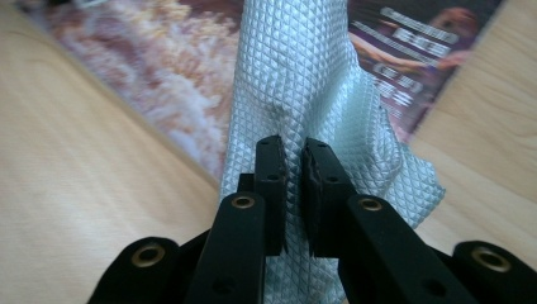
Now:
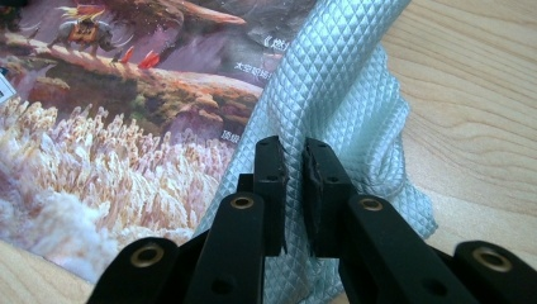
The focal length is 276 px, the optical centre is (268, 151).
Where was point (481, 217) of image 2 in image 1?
[530, 217]
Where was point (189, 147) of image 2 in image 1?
hidden
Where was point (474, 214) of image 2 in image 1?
[523, 213]
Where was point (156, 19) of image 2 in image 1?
out of view
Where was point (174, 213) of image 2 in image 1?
hidden
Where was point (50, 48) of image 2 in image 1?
out of view
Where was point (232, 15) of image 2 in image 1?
out of view
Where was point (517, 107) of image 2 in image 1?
out of view
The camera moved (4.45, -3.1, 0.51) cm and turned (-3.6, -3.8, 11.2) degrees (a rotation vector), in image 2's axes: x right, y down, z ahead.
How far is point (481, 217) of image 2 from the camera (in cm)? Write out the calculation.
Same point in image 1: (530, 217)
Lens distortion: small
Without the rotation = (530, 217) rotated by (3.6, 3.8, -11.2) degrees = (572, 146)
Shift in x = 572 - 481 = 91 px
Pixels from centre = 572 - 268 = 304 px
Depth = (focal length * move right - pixels from centre * move ahead) / shift = (276 * 4.45 - 304 * 0.51) / 91 = (1228.2 - 155.04) / 91 = 1073.16 / 91 = 11.8 cm
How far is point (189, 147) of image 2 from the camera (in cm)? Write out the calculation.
Same point in image 1: hidden, so can't triangulate
Depth ≈ 12.1 cm
